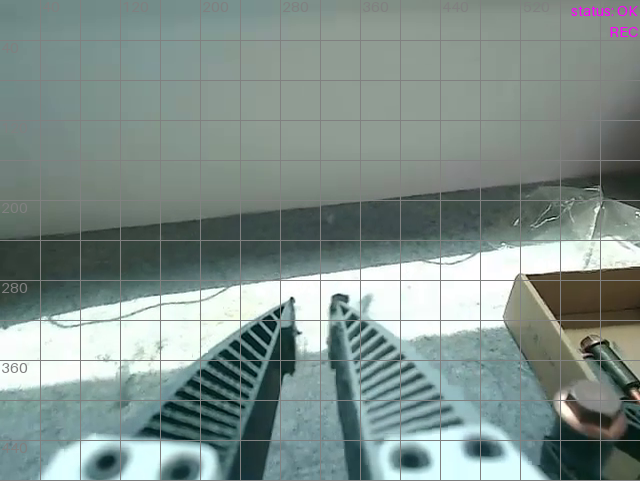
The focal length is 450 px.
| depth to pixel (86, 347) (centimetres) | 35.6 |
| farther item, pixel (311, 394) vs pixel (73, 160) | pixel (73, 160) |
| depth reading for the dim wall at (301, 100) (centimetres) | 45.4 |
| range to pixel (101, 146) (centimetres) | 43.9 |
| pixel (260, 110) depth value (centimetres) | 45.1 |
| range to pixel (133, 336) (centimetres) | 36.4 |
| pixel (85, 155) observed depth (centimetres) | 44.1 |
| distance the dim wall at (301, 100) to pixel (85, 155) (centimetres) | 21.8 |
